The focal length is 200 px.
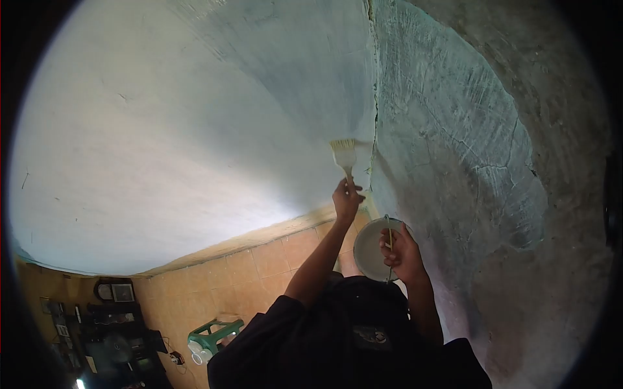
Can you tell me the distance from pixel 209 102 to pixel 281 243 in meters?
1.439

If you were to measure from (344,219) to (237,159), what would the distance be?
331 millimetres

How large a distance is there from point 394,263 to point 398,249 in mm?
32

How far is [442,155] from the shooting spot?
0.879ft

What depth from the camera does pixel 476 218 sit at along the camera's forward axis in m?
0.220

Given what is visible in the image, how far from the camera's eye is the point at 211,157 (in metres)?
0.455

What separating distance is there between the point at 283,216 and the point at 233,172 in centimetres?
62.6

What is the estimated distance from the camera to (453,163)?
24.2 centimetres

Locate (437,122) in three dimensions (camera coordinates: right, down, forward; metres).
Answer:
(0.182, -0.116, 0.239)

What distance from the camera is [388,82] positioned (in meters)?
0.324

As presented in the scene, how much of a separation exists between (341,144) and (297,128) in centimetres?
16.3

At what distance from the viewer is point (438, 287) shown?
0.447 m

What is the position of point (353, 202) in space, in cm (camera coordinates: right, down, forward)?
(10.5, 0.4, 53.9)

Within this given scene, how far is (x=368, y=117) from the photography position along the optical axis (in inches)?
19.25

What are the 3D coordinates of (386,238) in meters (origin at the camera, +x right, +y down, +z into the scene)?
(0.163, 0.086, 0.431)

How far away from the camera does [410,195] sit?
1.592 feet

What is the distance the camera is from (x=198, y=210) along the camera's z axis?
66.9 cm
